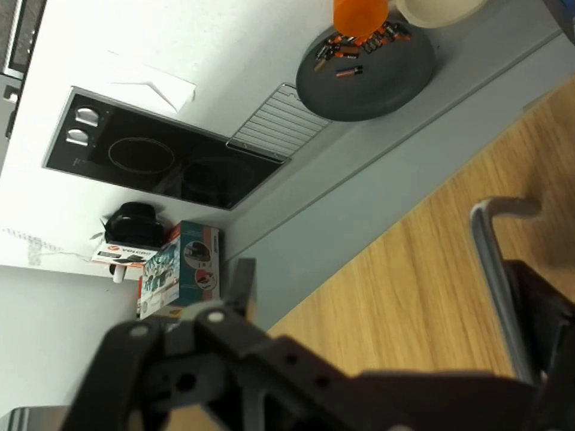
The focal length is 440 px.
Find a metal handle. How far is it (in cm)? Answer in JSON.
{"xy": [490, 256], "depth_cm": 15.0}
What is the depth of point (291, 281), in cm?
110.9
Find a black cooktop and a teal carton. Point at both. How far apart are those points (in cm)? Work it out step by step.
Black cooktop: at (125, 147), depth ≈ 99.8 cm
Teal carton: at (181, 271), depth ≈ 126.4 cm
Difference in the image plane ≈ 32.1 cm
Depth difference = 126.4 − 99.8 = 26.6 cm
Straight-line distance = √(difference in the image plane² + depth difference²) = √(32.1² + 26.6²) = 41.7 cm
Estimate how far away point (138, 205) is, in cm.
124.1
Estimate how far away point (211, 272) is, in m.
1.322
